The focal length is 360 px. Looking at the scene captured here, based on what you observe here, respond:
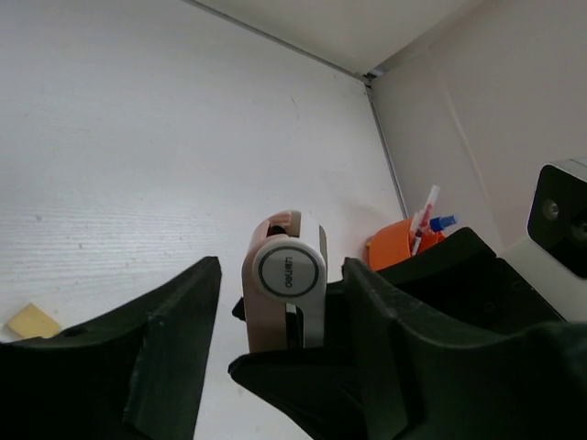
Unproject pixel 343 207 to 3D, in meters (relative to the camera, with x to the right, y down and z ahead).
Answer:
(0.083, -0.031, 0.628)

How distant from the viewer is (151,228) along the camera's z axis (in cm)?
38.1

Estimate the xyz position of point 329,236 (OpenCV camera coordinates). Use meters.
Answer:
(0.054, 0.017, 0.579)

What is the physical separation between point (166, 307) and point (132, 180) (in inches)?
13.07

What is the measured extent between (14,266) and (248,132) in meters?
0.33

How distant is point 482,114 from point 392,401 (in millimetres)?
794

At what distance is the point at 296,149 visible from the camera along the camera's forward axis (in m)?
0.59

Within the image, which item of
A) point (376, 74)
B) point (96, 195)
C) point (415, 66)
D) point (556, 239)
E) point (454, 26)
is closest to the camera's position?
point (556, 239)

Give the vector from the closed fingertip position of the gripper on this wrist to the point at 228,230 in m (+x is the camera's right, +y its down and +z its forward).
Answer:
(-0.078, -0.010, 0.300)

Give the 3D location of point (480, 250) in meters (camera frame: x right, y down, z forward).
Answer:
(0.085, 0.012, 0.165)

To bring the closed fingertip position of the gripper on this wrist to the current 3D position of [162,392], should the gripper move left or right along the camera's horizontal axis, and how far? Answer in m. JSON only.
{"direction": "left", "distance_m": 0.027}

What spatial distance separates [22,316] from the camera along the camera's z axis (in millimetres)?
278

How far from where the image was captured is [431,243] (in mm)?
574

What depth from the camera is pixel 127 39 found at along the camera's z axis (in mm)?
430

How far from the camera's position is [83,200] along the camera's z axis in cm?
34.4

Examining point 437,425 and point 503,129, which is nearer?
point 437,425

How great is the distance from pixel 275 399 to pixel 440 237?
19.91 inches

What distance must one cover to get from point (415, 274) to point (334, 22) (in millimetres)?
630

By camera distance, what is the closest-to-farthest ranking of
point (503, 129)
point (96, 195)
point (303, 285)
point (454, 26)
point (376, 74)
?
point (303, 285)
point (96, 195)
point (503, 129)
point (454, 26)
point (376, 74)

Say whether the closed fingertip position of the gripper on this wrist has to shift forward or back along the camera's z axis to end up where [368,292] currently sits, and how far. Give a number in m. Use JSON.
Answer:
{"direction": "back", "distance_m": 0.044}

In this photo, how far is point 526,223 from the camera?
68.3 centimetres

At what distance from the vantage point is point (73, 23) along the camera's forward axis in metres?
0.39

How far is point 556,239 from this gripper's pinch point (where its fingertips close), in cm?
11.8

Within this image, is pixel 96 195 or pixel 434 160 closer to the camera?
pixel 96 195

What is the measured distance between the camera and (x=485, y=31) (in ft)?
2.38

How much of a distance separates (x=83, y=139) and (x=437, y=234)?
19.80 inches

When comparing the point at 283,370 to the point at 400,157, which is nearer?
the point at 283,370
